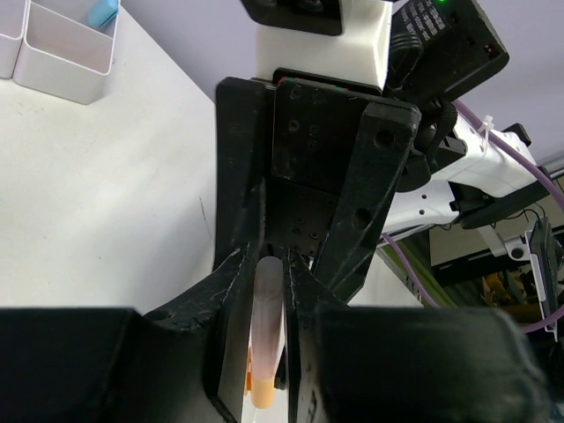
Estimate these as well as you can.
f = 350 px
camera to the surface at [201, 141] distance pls 63 cm
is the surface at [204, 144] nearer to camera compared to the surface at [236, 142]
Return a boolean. False
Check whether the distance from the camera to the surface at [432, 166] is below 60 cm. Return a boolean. True
